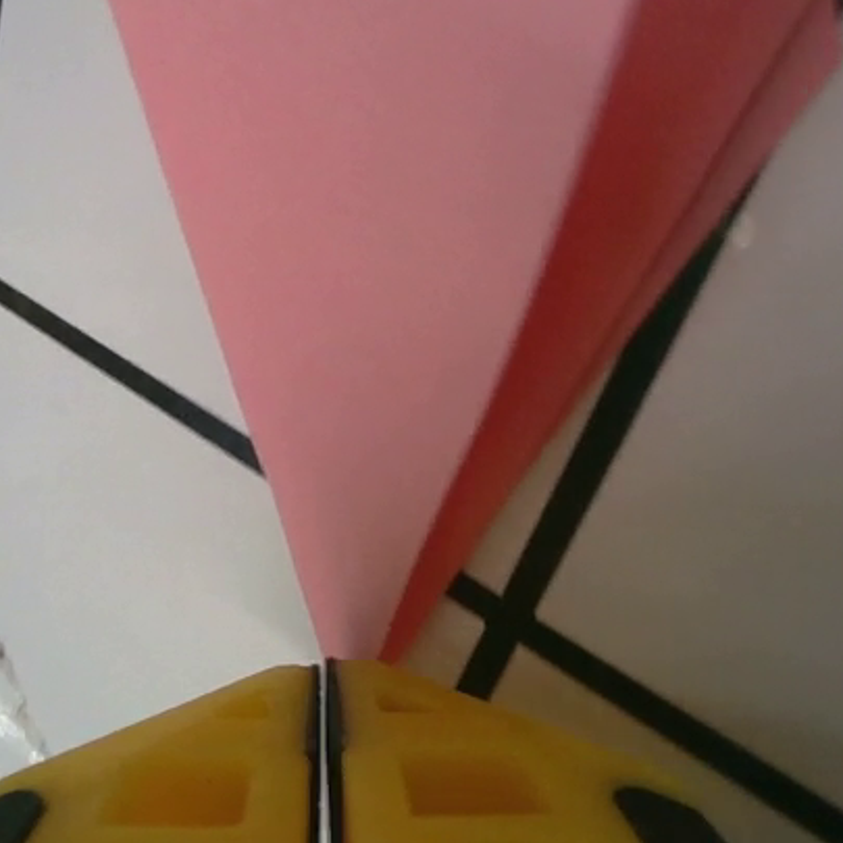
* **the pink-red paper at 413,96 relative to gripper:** right: 0.8 centimeters, then up: 6.3 centimeters, then forward: 1.8 centimeters
